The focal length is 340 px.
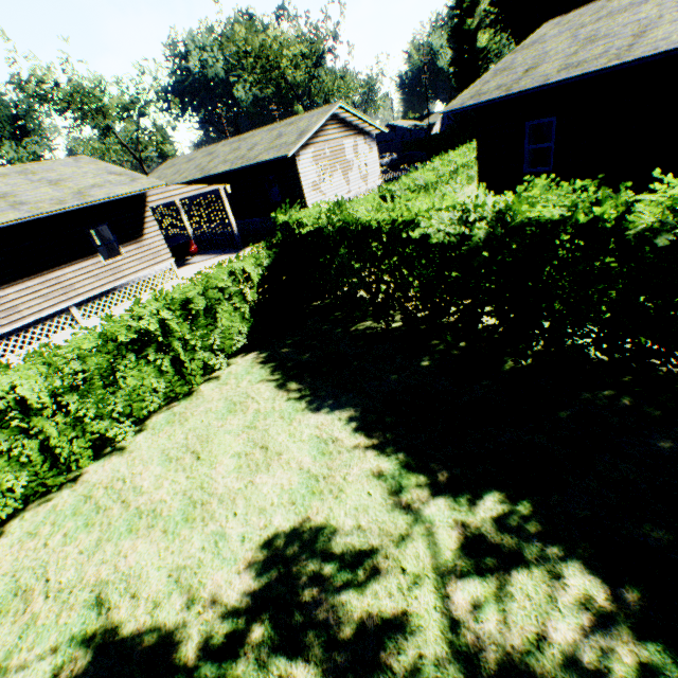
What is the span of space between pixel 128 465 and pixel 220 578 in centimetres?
334

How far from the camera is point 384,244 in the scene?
7.22m

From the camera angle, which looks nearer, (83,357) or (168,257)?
(83,357)

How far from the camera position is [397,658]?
320 centimetres

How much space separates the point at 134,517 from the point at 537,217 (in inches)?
296

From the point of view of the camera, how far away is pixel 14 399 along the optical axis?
17.7ft

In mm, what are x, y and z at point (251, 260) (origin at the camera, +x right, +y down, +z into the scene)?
(-2389, -2157, 9266)

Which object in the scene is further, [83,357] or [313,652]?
[83,357]

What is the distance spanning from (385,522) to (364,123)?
2851 cm

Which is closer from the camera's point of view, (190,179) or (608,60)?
(608,60)

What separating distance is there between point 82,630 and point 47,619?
63 cm

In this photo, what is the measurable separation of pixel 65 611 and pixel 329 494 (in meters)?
3.58

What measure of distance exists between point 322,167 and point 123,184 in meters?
19.7

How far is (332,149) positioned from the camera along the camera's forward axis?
75.6ft

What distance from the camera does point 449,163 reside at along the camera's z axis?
1933 cm

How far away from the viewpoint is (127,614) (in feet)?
13.3

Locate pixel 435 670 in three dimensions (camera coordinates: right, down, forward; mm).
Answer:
(881, 3008, 3080)

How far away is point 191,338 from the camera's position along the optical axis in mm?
7992

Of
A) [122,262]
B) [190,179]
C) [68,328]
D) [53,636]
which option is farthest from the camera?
[190,179]

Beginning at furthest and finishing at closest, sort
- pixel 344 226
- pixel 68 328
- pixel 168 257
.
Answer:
pixel 168 257
pixel 68 328
pixel 344 226

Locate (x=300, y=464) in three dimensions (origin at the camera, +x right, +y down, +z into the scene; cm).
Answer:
(-62, 203, 548)

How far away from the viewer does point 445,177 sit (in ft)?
63.0

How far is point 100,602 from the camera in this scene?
14.0 feet
